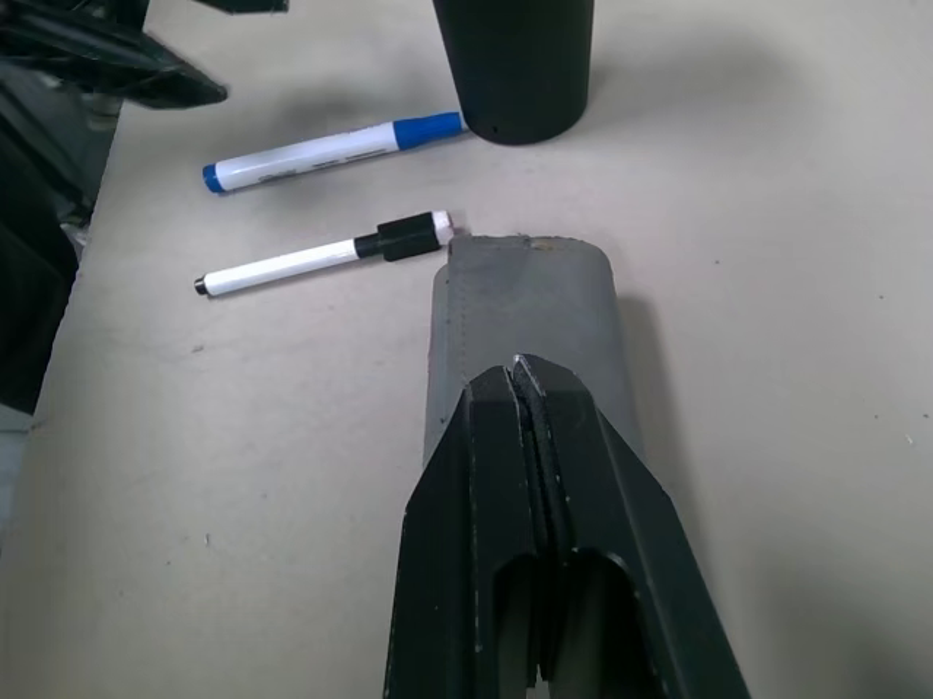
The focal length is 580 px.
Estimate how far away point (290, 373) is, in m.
0.212
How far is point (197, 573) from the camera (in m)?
0.175
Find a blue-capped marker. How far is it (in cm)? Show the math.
Location: (403, 134)
Edges: (204, 181), (459, 120)
Size in the image = sqrt((459 - 204)^2 + (181 - 120)^2) = 262 px
True size ≈ 12.4 cm
Depth = focal length * true size / size in the image = 580 * 12.4 / 262 = 27.5 cm
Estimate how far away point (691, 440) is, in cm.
17.1
